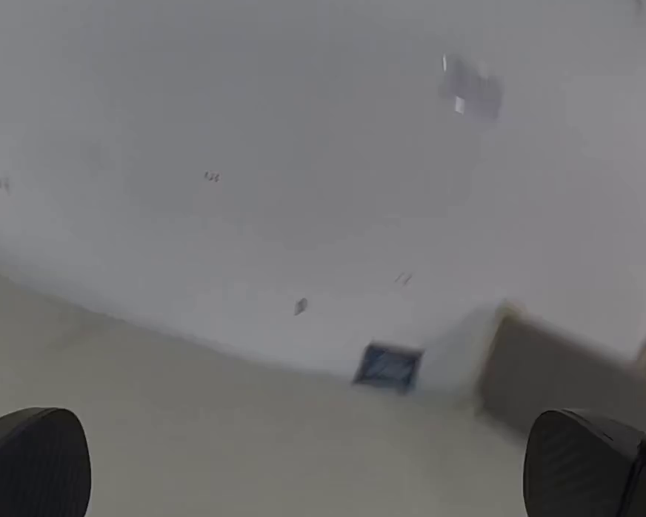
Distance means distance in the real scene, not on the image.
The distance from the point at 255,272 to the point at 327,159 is 14.8 inches.
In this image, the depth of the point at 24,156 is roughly 40.5 inches.
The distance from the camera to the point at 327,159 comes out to 45.5 inches.
